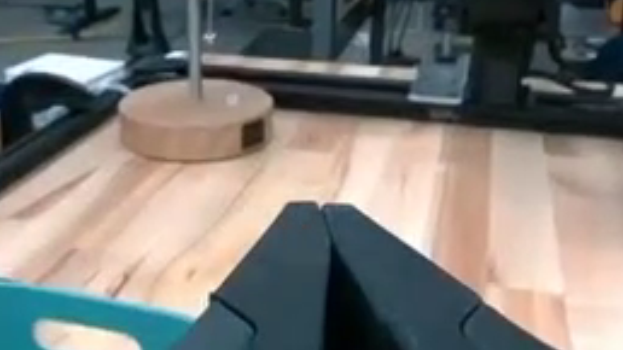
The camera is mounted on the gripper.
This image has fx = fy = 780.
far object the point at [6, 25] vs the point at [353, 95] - The point at [6, 25].
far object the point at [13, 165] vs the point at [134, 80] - The point at [134, 80].
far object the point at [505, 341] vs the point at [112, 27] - The point at [112, 27].
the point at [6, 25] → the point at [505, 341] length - 517.9 cm.
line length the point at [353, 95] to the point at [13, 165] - 33.4 cm.
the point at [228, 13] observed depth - 418.8 cm.
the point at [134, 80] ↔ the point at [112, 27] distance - 407.4 cm.
